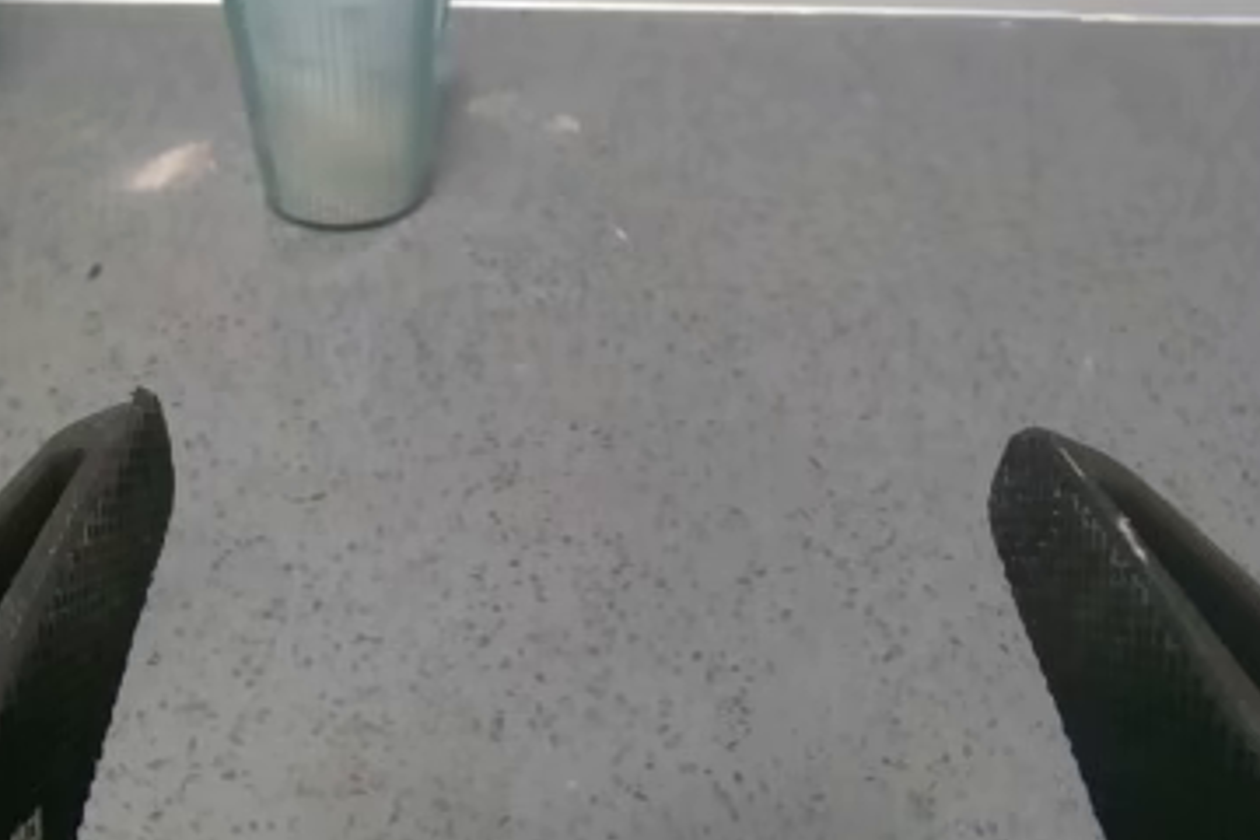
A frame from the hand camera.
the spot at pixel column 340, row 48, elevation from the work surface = 3.1 inches
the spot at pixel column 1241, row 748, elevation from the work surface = 7.5 inches
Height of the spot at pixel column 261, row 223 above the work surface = 0.0 inches
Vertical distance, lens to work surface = 10.3 inches
